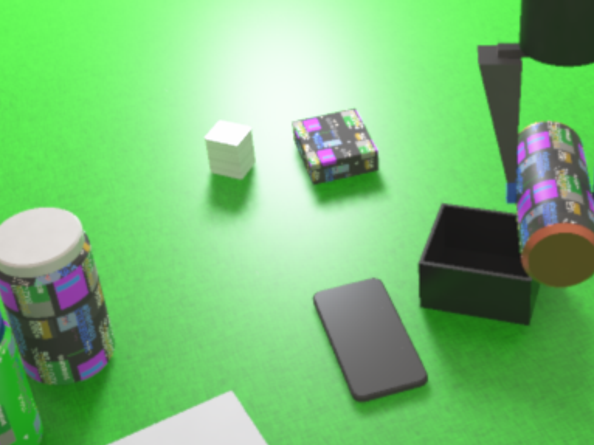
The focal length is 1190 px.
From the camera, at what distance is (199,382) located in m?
1.077

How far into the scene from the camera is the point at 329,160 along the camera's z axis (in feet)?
4.167

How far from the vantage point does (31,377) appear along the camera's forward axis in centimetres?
109.2

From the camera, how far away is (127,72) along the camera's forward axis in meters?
1.496

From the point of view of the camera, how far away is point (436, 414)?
3.353 feet

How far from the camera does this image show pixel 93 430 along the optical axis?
1.045 metres

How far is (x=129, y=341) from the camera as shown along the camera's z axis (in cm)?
112.5

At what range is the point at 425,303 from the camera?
111.8 cm
